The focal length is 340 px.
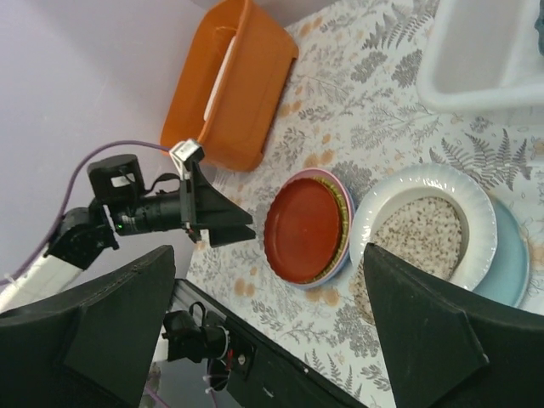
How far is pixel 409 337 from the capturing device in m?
0.098

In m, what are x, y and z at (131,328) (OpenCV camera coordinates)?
(-0.043, 0.037, 0.101)

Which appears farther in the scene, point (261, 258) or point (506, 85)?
point (261, 258)

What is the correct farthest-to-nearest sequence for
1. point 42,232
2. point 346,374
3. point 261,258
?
point 42,232 → point 261,258 → point 346,374

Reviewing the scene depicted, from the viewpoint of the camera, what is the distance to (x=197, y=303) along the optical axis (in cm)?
75.9

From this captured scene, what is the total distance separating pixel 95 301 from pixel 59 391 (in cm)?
2.0

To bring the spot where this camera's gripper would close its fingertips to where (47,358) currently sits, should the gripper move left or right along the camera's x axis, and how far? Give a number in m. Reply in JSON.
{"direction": "left", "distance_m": 0.042}

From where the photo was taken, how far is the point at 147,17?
0.825 metres

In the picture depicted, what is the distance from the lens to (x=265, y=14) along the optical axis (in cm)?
69.9

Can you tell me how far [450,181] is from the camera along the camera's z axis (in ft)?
1.256

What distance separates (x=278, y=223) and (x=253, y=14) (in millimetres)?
421

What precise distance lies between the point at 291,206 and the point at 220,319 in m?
0.320

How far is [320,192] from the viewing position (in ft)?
1.799

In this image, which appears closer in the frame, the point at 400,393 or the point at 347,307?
the point at 400,393

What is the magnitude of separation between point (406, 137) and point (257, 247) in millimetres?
364

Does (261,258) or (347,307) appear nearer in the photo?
(347,307)

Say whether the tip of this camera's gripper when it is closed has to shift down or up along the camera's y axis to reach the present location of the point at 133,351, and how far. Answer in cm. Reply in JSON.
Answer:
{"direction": "down", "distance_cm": 2.5}

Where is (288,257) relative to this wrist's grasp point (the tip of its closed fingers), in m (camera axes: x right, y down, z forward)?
(0.030, 0.066, 0.430)

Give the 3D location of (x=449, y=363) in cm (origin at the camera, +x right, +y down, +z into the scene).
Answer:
(4.1, 3.6, 7.6)

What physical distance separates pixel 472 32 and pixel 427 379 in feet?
1.335

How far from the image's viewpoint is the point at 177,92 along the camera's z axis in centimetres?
86.1

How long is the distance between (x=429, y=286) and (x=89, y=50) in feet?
2.958

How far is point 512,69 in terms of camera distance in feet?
1.312

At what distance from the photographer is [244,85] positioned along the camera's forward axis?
0.684 m

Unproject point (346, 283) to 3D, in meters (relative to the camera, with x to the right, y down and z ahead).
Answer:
(0.113, 0.116, 0.511)

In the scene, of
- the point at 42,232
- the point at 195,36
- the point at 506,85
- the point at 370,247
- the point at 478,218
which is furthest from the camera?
the point at 195,36

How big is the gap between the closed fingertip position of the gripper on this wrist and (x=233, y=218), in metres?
0.320
